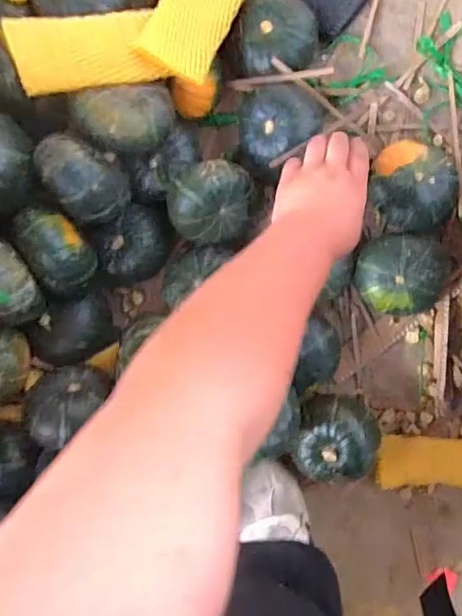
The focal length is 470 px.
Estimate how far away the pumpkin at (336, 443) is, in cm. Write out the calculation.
Endpoints: (296, 439), (381, 439)
Actual size ≈ 9.5 cm
Apparent size = 381 - 296 = 85 px
Distance = focal length × actual size / apparent size = 470 × 9.5 / 85 = 52.5 cm
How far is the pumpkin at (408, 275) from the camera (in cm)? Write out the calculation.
Endpoints: (354, 274), (450, 274)
Actual size ≈ 10.6 cm
Apparent size = 450 - 354 = 96 px
Distance = focal length × actual size / apparent size = 470 × 10.6 / 96 = 51.9 cm
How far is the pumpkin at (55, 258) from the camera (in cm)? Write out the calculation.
Endpoints: (20, 211), (85, 289)
Actual size ≈ 10.4 cm
Apparent size = √((85 - 20)² + (289 - 211)²) = 102 px
Distance = focal length × actual size / apparent size = 470 × 10.4 / 102 = 47.9 cm
